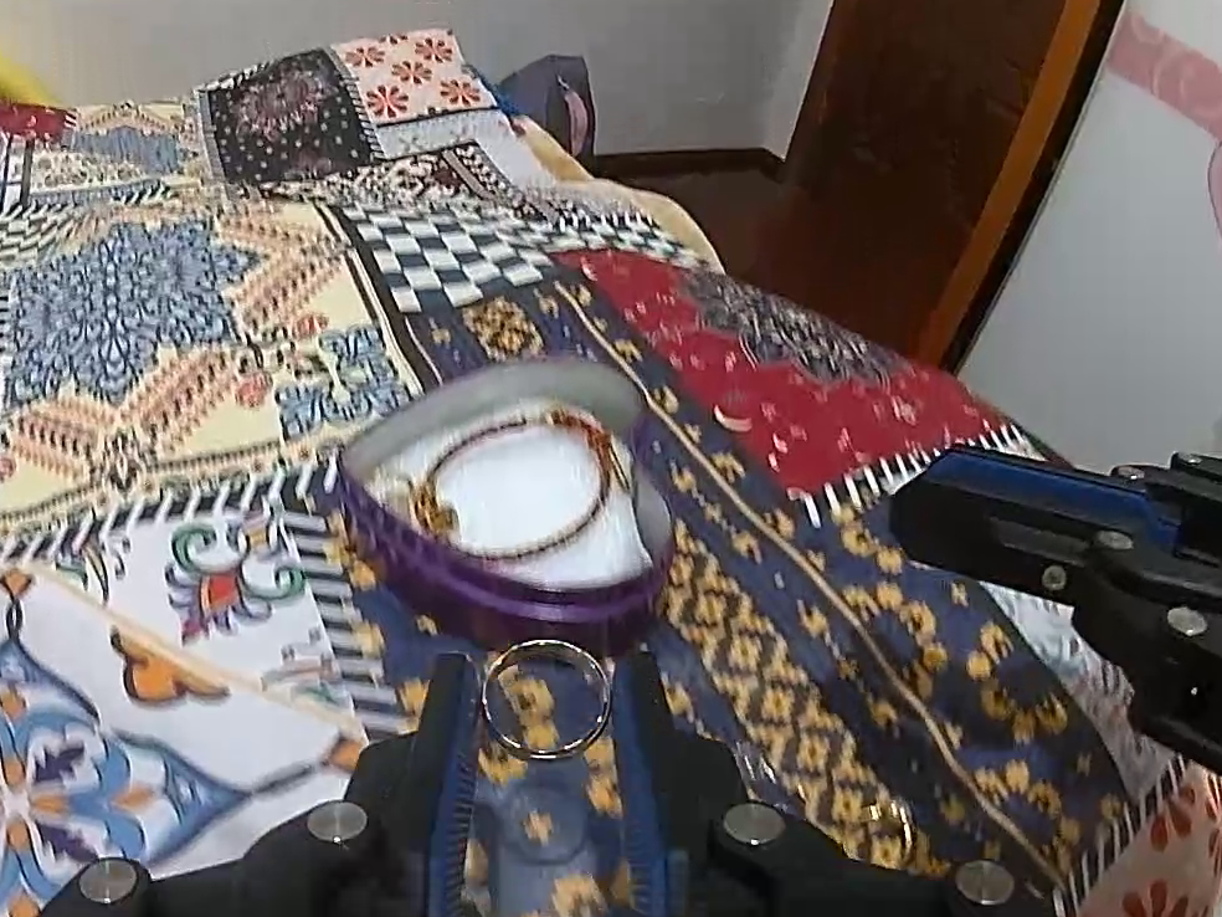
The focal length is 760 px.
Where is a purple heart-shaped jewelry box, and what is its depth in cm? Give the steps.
Pixel: (468, 597)
Opposite edges: (342, 506), (667, 506)
Size in the image = 667 - 342 = 325 px
True size ≈ 9.3 cm
Distance = focal length * true size / size in the image = 760 * 9.3 / 325 = 21.7 cm
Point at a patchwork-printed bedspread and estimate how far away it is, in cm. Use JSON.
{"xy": [26, 597], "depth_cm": 19.8}
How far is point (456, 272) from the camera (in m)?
0.350
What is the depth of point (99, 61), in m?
1.006
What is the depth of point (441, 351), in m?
0.303
